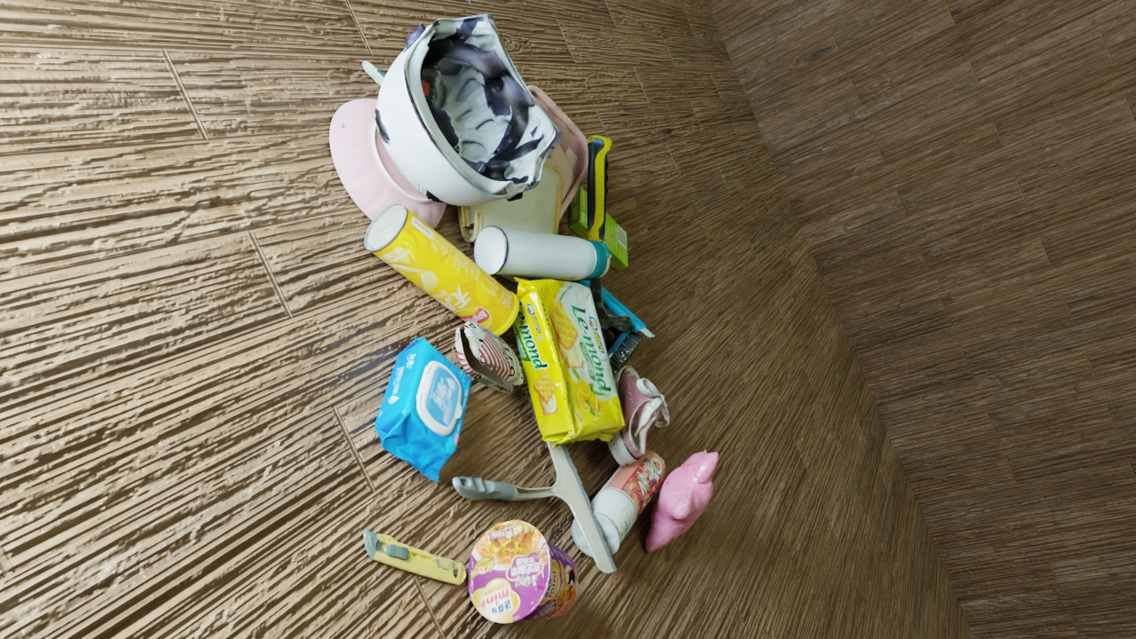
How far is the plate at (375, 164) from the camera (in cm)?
104.4
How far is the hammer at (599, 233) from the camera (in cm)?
133.4
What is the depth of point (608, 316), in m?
1.365
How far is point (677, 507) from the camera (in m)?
1.243
